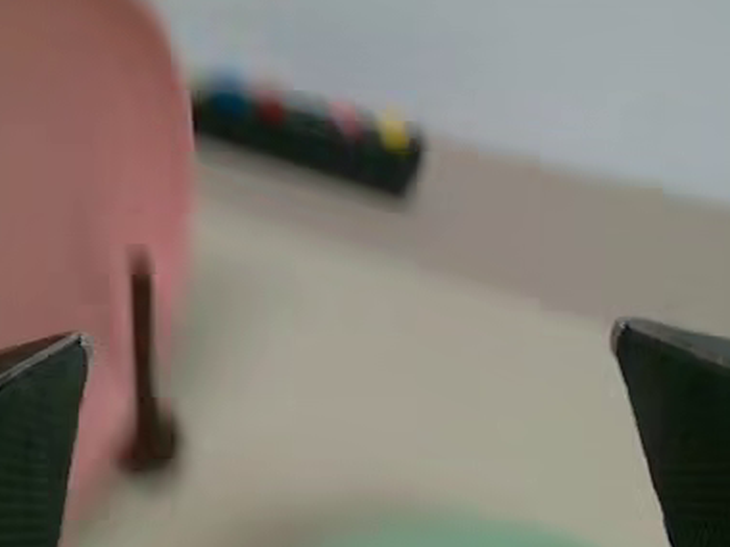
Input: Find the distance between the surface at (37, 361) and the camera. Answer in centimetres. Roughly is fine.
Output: 8 centimetres.
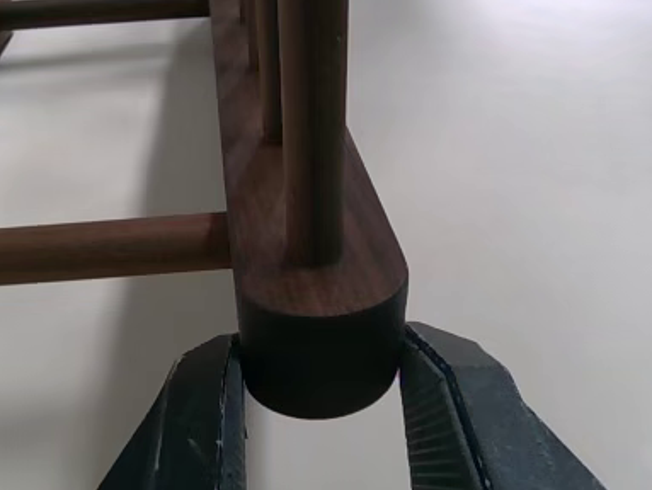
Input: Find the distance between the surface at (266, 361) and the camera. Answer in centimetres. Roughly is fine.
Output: 9 centimetres.
